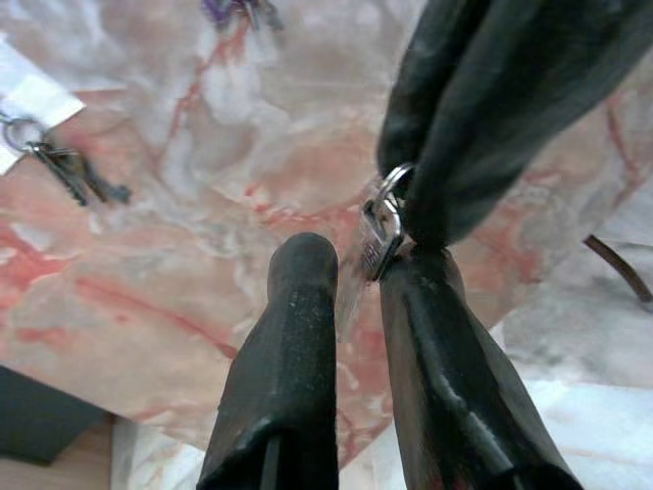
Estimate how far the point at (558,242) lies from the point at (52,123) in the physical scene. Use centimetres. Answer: Around 68.8 centimetres.
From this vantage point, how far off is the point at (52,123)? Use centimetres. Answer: Around 34.6 centimetres.
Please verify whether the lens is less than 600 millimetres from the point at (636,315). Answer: No.
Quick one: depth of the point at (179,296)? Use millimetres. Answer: Around 454 millimetres.
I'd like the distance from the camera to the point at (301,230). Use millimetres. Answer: Around 476 millimetres.
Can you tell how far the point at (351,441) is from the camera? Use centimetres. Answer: Around 66.8 centimetres.
